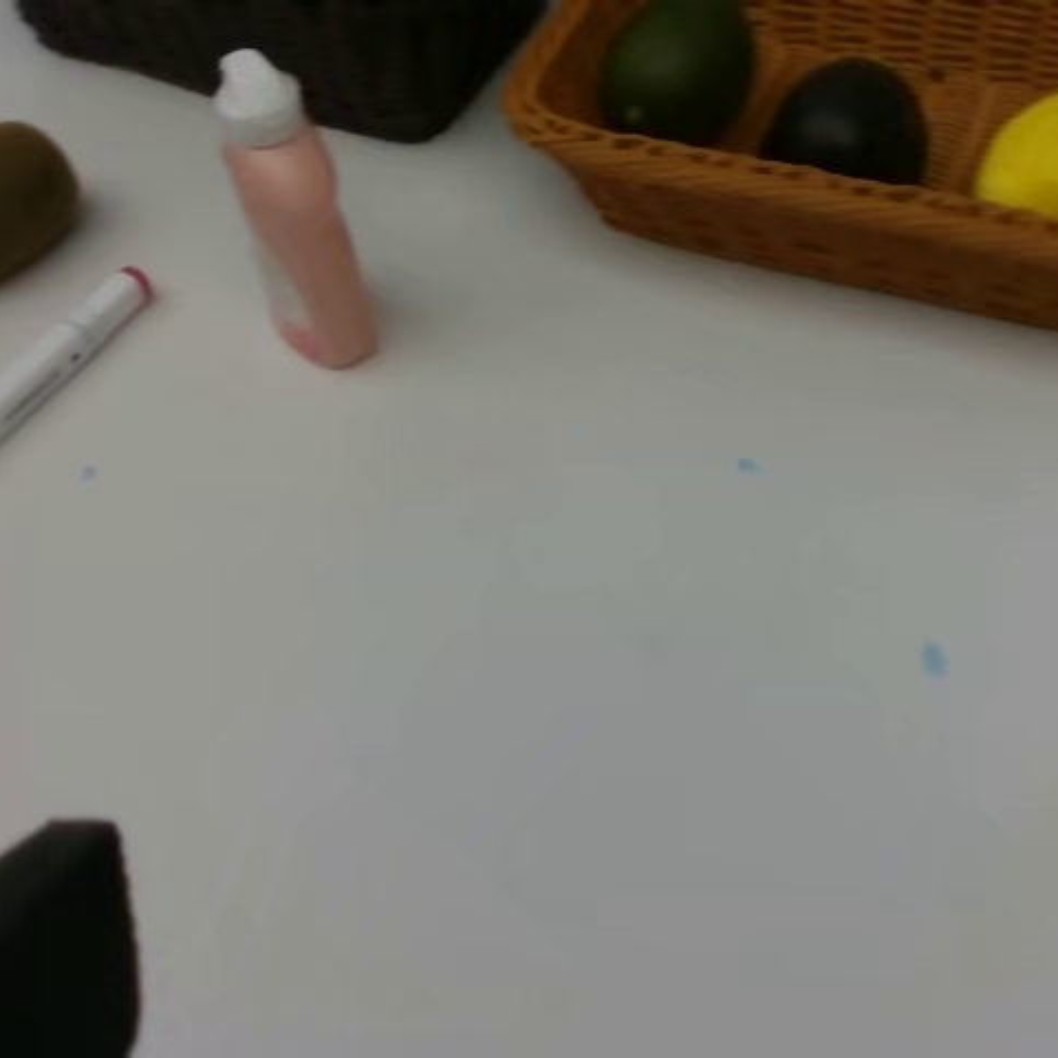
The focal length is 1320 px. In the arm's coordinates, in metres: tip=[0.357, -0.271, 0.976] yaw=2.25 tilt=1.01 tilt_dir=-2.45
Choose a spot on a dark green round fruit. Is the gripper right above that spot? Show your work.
Dark green round fruit: at (849, 122)
Where the gripper would land: below the picture
Gap right in the picture ≈ 0.087 m
Gap up in the picture ≈ 0.366 m
Picture right, in the arm's axes = (cos(yaw), sin(yaw)) = (cos(2.25), sin(2.25)) = (-0.628, 0.778)
Picture up, in the arm's axes = (-sin(yaw), cos(yaw)) = (-0.778, -0.628)
Move = gap right × picture right + gap up × picture up = 0.087 × (-0.628, 0.778) + 0.366 × (-0.778, -0.628) = (-0.339, -0.162) m
New position = tip + move = (0.357, -0.271) + (-0.339, -0.162) = (0.018, -0.433) m
Distance to move = √((-0.339)² + (-0.162)²) = 0.376 m
Lined up (within 0.02 m)? 0.376 ≥ 0.02, so no
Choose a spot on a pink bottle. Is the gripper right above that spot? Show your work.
Pink bottle: at (276, 155)
Where the gripper would land: below the picture
Gap right in the picture ≈ -0.117 m
Gap up in the picture ≈ 0.334 m
Picture right, in the arm's axes = (cos(yaw), sin(yaw)) = (cos(2.25), sin(2.25)) = (-0.628, 0.778)
Picture up, in the arm's axes = (-sin(yaw), cos(yaw)) = (-0.778, -0.628)
Move = gap right × picture right + gap up × picture up = -0.117 × (-0.628, 0.778) + 0.334 × (-0.778, -0.628) = (-0.186, -0.301) m
New position = tip + move = (0.357, -0.271) + (-0.186, -0.301) = (0.171, -0.572) m
Distance to move = √((-0.186)² + (-0.301)²) = 0.354 m
Lined up (within 0.02 m)? 0.354 ≥ 0.02, so no
